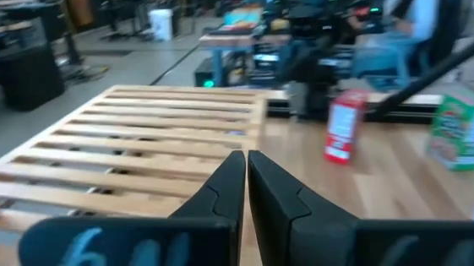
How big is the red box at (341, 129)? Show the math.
True span ≈ 13.6 cm
Endpoints: (332, 160), (353, 90)
Span in pixels = √((353 − 332)² + (160 − 90)²) = 73 px
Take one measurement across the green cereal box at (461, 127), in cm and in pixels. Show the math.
True span ≈ 14.0 cm
Endpoints: (454, 169), (468, 89)
Span in pixels = √((468 − 454)² + (169 − 89)²) = 81 px
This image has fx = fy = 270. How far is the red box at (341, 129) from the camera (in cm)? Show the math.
Depth = focal length × true span / span in pixels = 270 × 13.6 / 73 = 50.3 cm
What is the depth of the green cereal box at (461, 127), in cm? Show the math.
Depth = focal length × true span / span in pixels = 270 × 14.0 / 81 = 46.7 cm
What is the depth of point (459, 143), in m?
0.455
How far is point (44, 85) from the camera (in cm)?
314.3
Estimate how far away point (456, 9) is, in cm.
163.8
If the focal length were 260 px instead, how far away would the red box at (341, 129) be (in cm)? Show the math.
Depth = focal length × true span / span in pixels = 260 × 13.6 / 73 = 48.4 cm
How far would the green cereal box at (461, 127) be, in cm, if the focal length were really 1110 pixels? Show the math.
Depth = focal length × true span / span in pixels = 1110 × 14.0 / 81 = 191.9 cm
